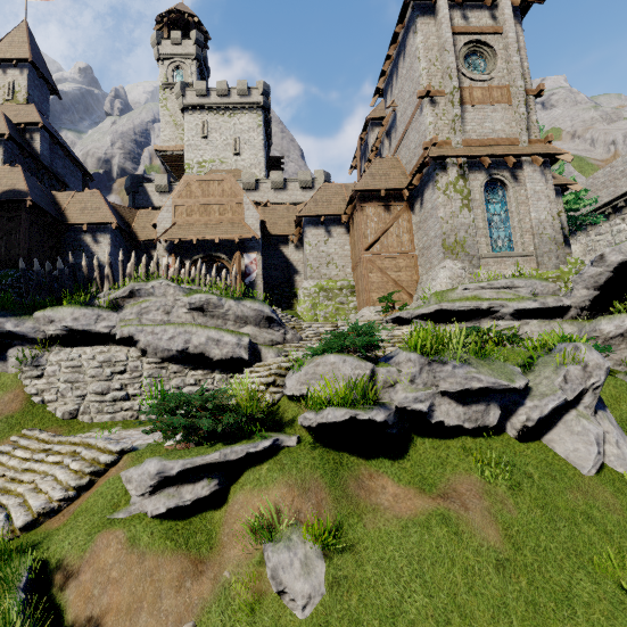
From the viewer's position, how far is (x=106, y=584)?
5.72 metres

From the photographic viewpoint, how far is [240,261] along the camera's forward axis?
21.7 m

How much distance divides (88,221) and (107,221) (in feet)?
3.93

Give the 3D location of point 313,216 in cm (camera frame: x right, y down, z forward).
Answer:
(-3, -610, 2335)

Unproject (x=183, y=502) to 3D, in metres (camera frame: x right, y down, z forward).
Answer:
(-2.38, 3.47, 6.50)

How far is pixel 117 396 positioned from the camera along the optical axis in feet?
41.1

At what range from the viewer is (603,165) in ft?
233

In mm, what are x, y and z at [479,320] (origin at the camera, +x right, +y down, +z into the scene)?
(6906, 313, 15374)

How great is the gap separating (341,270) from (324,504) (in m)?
17.6

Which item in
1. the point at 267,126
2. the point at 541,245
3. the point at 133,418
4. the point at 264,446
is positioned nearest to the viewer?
the point at 264,446

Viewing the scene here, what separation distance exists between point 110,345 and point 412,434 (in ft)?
36.8

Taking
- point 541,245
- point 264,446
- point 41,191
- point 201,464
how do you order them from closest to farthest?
point 201,464, point 264,446, point 541,245, point 41,191

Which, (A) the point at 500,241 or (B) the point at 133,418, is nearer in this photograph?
(B) the point at 133,418

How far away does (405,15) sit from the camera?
2043cm

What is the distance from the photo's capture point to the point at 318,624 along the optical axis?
209 inches

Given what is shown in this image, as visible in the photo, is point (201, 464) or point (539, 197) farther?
point (539, 197)

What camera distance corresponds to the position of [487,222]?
58.7 feet

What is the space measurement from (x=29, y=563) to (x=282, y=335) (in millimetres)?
10613

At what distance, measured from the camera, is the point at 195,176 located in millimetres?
23348

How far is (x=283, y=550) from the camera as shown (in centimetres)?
586

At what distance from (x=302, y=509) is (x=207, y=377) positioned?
8047 mm

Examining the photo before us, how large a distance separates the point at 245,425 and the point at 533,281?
13.3m

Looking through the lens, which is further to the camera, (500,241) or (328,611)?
(500,241)
